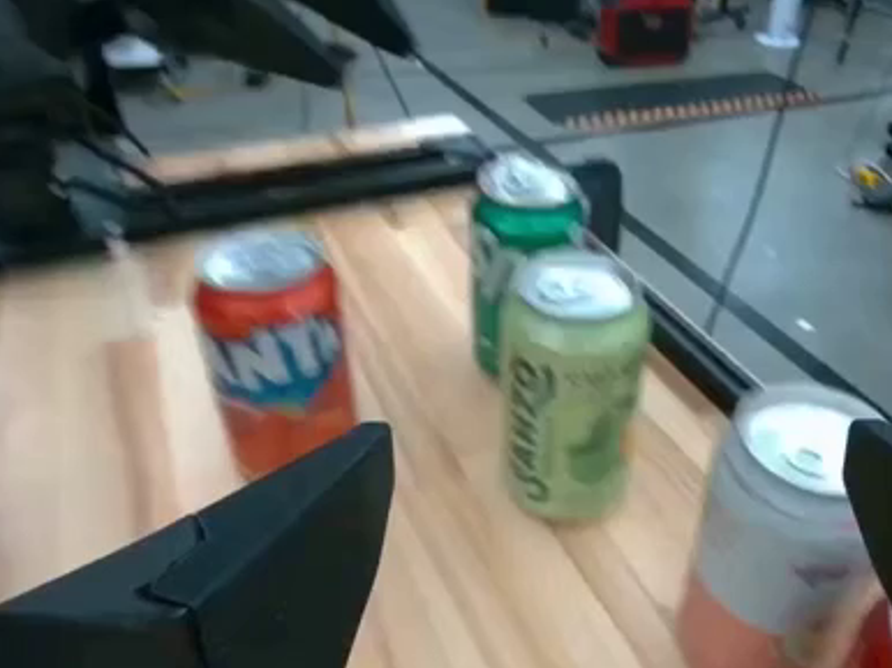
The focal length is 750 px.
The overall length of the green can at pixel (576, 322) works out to 129 mm.
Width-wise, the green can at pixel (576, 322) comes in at 61 mm.
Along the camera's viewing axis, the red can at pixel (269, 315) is 319 mm out.
